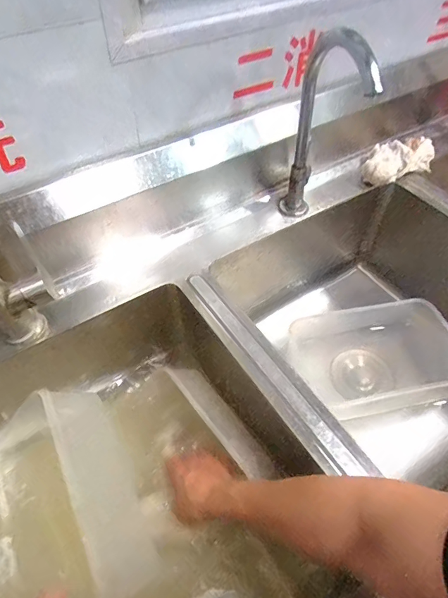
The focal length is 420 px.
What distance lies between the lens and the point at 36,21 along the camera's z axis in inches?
16.37

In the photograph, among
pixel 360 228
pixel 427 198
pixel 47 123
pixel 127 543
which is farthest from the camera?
pixel 360 228

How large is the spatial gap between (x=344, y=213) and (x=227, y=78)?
1.241ft

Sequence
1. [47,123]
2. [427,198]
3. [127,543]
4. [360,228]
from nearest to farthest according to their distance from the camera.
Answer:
[47,123] → [127,543] → [427,198] → [360,228]

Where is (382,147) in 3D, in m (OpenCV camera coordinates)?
(0.290, -0.277, 0.766)

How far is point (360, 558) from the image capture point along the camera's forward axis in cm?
31.4

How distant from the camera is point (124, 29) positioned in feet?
1.518

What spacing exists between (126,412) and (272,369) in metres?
0.272

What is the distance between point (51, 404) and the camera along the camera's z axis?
513 millimetres

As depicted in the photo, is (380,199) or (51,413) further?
(380,199)

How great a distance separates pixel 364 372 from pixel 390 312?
11.5 centimetres

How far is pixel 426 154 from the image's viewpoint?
74.4 centimetres

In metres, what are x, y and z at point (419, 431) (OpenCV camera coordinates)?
(0.312, 0.212, 0.667)

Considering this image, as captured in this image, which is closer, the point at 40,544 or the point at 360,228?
the point at 40,544

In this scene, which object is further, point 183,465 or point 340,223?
point 340,223

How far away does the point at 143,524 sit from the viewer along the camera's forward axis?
540 mm

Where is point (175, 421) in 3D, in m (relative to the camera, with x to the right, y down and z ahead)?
(-0.074, 0.184, 0.628)

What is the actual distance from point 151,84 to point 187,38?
7.0 centimetres

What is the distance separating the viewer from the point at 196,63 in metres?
0.553

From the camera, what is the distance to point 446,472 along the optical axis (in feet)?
2.136

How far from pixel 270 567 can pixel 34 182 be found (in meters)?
0.547

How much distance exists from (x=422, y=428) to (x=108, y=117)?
0.649m

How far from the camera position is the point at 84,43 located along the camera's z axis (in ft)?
1.471
